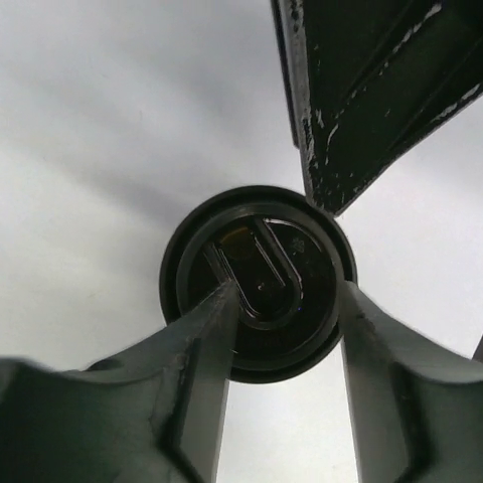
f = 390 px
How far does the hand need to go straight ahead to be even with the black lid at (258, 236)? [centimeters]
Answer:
Close to 2.5 cm.
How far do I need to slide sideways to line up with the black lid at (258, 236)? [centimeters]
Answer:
That's 1.2 cm left.
